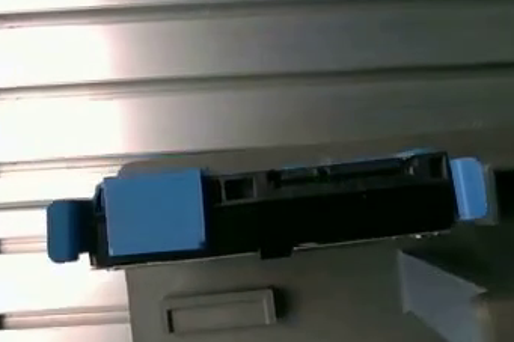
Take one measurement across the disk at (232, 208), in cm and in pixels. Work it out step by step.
True span ≈ 11.3 cm
Edge pixels: (47, 219), (486, 193)
Apparent span = √((486 − 47)² + (219 − 193)²) = 440 px
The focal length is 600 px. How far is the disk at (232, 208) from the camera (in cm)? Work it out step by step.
Depth = focal length × true span ÷ apparent span = 600 × 11.3 ÷ 440 = 15.4 cm
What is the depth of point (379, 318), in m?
0.309
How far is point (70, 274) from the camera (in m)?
0.312
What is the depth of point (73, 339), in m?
0.311
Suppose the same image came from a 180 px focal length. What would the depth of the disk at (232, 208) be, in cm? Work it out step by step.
Depth = focal length × true span ÷ apparent span = 180 × 11.3 ÷ 440 = 4.6 cm
